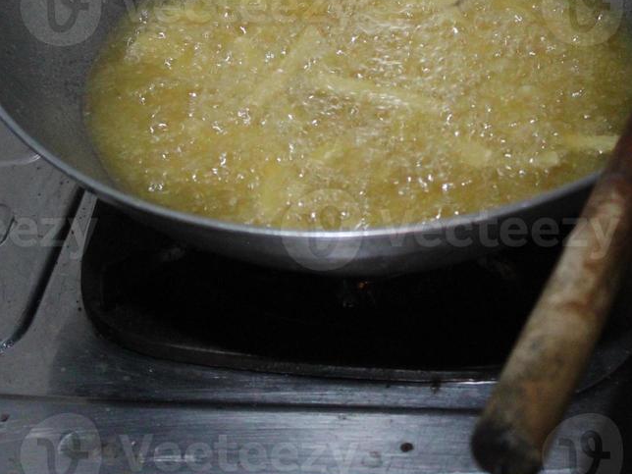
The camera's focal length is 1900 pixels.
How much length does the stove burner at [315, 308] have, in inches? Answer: Approximately 9.1 inches.
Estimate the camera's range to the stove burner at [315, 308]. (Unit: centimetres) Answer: Approximately 79.8 centimetres.
